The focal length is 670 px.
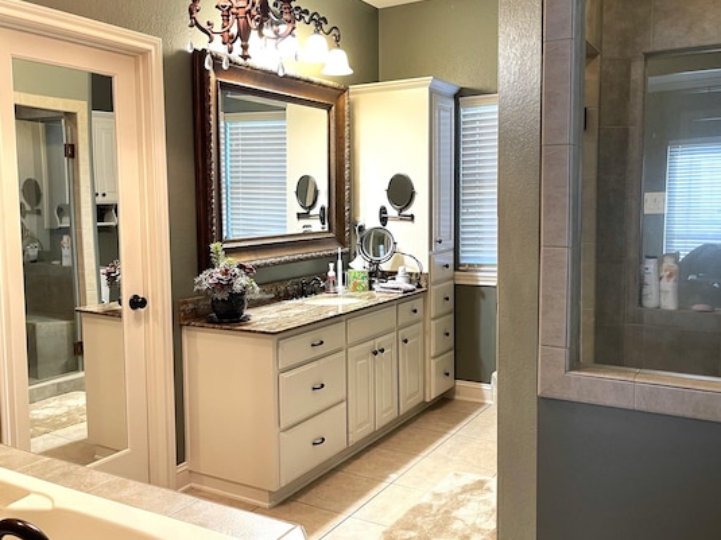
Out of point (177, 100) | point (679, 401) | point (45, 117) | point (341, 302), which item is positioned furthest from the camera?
point (341, 302)

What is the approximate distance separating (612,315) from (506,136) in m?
0.90

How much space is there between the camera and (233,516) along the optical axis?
1631 millimetres

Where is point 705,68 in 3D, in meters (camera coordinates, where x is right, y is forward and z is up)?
(1.42, 2.78, 0.84)

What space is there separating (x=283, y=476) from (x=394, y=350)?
3.75 ft

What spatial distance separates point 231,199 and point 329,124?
111 centimetres

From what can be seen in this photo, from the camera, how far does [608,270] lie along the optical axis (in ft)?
8.38

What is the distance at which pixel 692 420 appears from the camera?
1922mm

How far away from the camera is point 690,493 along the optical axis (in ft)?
6.37

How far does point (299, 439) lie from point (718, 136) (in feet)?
7.38

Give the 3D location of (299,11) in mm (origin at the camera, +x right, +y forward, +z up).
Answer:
(-305, 3332, 1301)

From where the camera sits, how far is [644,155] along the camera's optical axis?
2.83 m

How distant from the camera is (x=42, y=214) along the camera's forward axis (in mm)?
2559

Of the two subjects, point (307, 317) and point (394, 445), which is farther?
point (394, 445)

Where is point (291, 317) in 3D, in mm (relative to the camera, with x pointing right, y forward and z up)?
(-336, 3280, -230)

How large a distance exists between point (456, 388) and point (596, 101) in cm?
273

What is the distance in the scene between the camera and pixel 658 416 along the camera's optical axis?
197 cm

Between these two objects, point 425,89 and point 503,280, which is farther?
point 425,89

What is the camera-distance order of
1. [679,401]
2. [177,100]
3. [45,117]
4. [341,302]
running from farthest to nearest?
[341,302] → [177,100] → [45,117] → [679,401]

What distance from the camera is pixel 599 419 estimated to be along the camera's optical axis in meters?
2.05

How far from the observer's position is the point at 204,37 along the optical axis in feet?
10.6

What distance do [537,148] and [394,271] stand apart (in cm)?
238

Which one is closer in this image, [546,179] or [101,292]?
[546,179]
